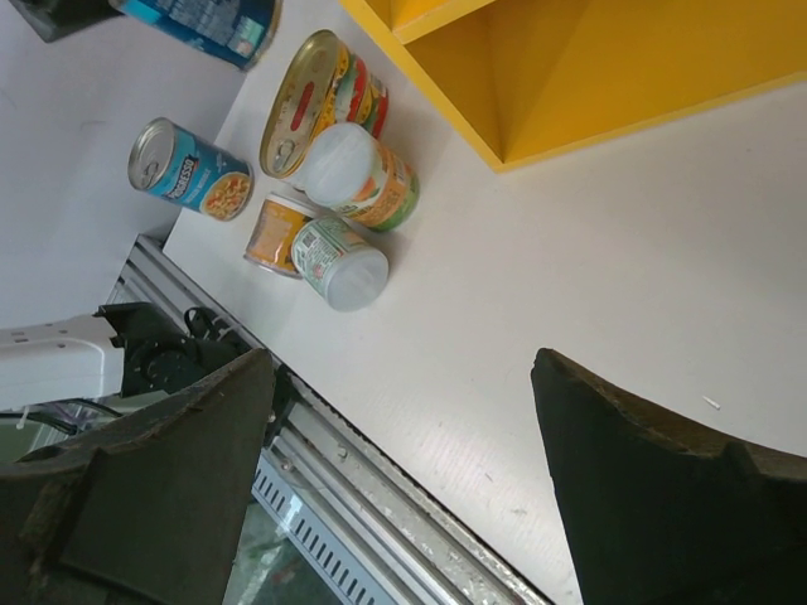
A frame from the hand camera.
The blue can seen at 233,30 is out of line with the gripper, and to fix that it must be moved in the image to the right.
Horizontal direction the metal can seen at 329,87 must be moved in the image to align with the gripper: right.
